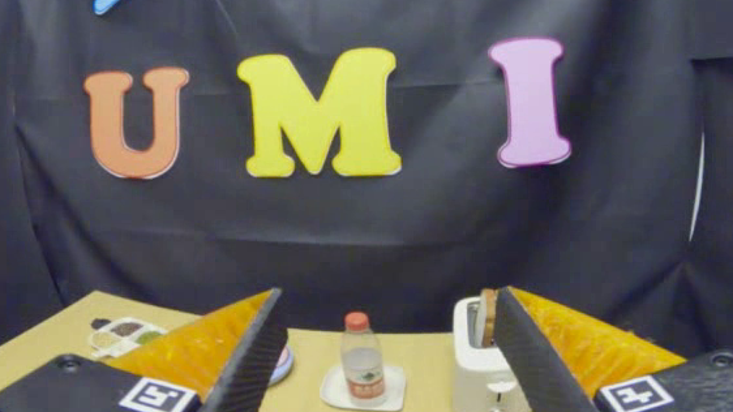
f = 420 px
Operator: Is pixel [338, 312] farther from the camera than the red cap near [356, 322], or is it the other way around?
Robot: pixel [338, 312]
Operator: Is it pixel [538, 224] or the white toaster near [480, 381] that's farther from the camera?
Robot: pixel [538, 224]
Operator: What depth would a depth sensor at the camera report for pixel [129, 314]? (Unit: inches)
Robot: 34.4 inches
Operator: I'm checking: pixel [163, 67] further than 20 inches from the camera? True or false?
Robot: true
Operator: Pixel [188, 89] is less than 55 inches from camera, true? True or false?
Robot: true
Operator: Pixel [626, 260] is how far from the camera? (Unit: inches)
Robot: 33.1 inches
